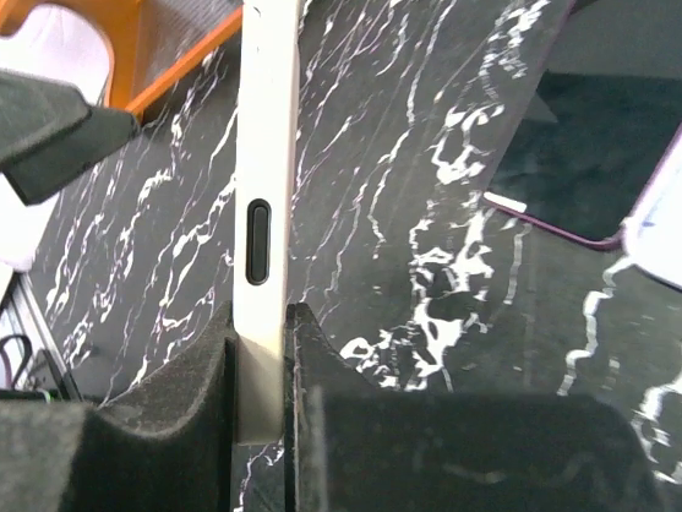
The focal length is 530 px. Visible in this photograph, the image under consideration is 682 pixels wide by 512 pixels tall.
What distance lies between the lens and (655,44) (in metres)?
0.221

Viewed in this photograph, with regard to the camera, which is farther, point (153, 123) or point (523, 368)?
point (153, 123)

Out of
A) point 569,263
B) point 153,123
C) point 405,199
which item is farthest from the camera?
point 153,123

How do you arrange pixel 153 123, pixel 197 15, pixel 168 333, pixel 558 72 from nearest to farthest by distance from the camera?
1. pixel 558 72
2. pixel 168 333
3. pixel 197 15
4. pixel 153 123

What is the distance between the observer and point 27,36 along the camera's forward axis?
0.621 meters

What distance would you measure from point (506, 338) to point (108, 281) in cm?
41.2

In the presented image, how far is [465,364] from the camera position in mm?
245

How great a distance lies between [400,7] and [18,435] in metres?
0.348

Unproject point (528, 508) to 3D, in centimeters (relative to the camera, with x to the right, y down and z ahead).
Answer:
(1.0, 1.4, 3.1)

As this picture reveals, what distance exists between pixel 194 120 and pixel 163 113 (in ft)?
0.226

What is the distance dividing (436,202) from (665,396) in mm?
130

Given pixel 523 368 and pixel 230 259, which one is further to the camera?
pixel 230 259

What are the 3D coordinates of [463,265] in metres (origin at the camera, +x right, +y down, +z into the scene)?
(0.058, 0.004, 0.259)

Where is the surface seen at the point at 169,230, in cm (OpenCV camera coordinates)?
(-15.2, -2.2, 45.7)

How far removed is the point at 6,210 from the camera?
67.0 cm

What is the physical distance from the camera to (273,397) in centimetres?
11.8

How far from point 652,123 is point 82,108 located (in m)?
0.214

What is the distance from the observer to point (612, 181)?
21.9 cm

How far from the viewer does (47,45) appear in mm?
639

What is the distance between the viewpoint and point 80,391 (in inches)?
19.64

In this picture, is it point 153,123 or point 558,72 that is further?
point 153,123

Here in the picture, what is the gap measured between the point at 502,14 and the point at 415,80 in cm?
5.5

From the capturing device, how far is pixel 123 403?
0.251ft
